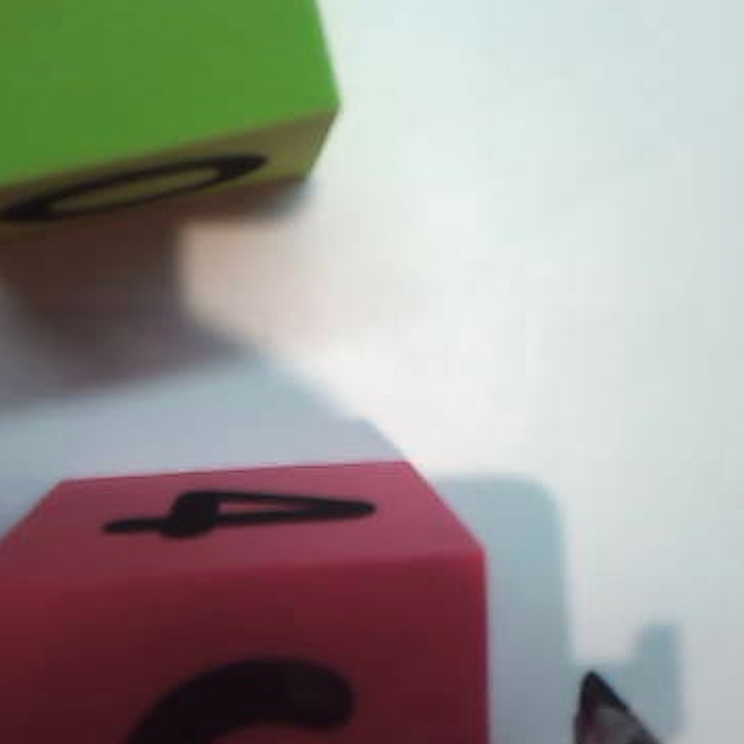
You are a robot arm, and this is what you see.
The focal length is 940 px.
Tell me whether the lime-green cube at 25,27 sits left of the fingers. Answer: yes
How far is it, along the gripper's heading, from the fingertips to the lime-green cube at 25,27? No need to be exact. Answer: ~1 in
